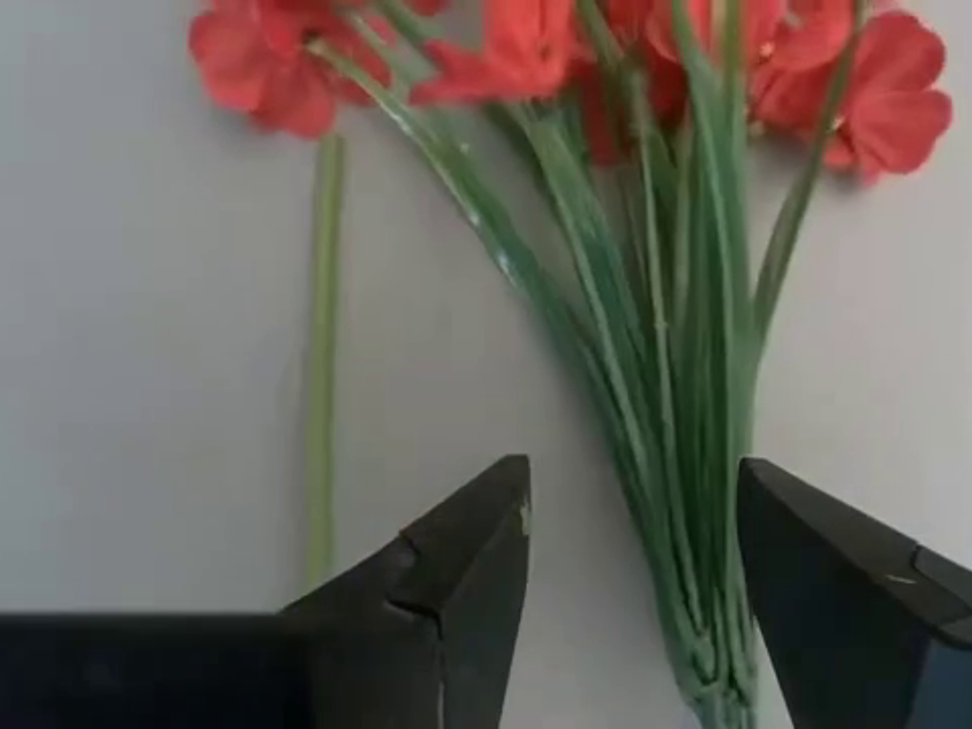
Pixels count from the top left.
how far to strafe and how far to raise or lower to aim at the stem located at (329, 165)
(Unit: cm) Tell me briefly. Approximately 6.1 centimeters to the left and 4.8 centimeters up.
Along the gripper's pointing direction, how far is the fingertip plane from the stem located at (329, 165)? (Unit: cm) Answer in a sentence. That'd be 4.1 centimeters.
